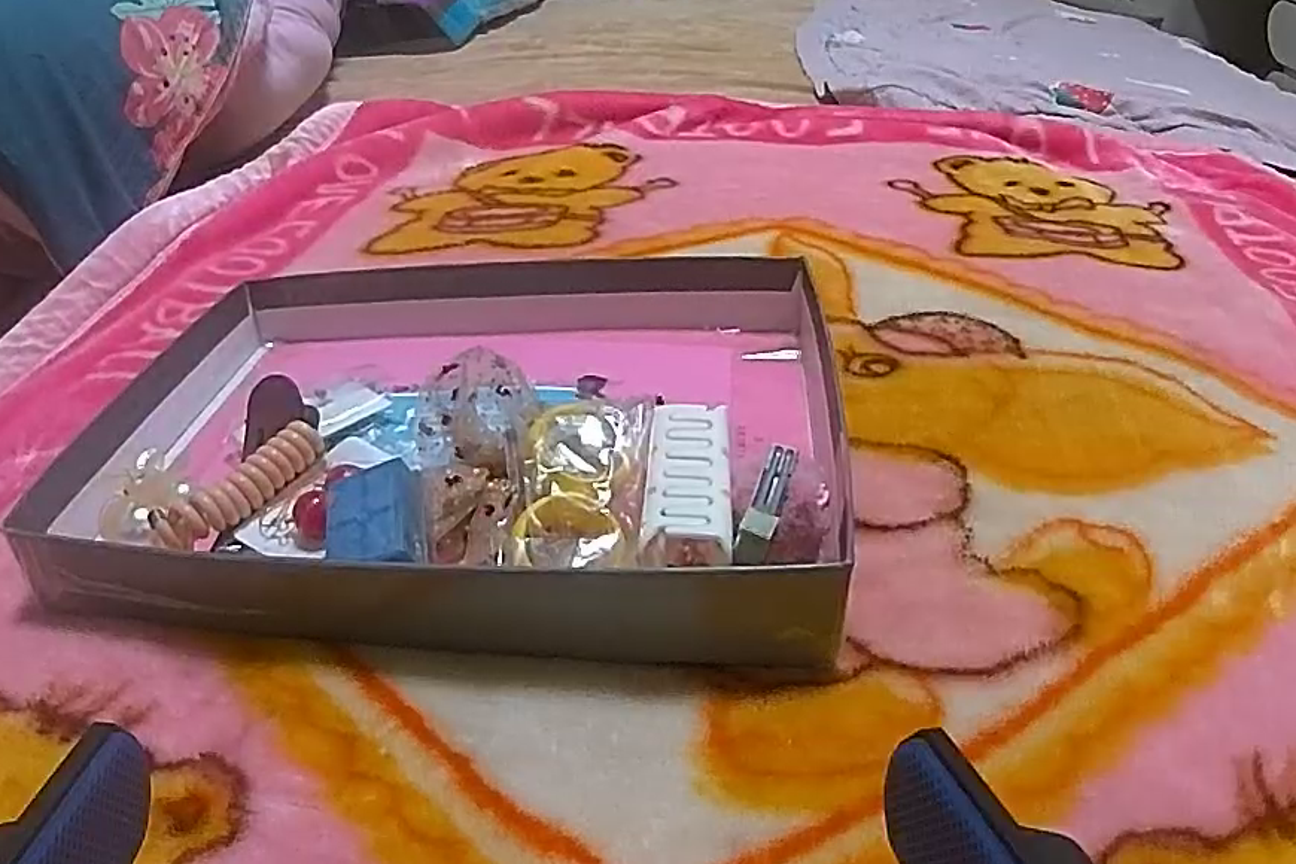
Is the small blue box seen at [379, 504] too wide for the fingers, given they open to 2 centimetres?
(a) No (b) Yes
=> (b)
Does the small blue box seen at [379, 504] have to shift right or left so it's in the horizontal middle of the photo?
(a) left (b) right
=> (b)
